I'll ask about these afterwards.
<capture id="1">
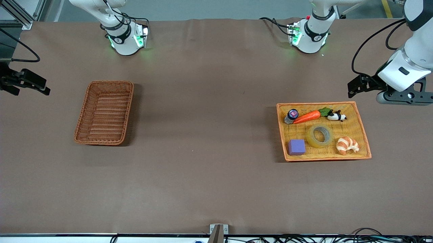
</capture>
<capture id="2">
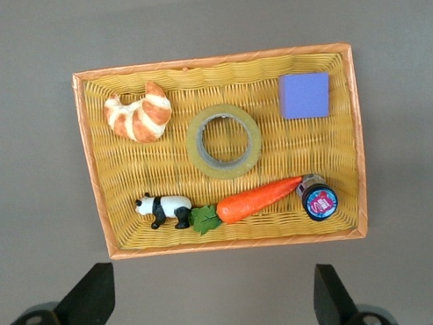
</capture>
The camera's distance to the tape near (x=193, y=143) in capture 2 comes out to 498 mm.
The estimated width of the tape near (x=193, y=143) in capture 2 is 109 mm.
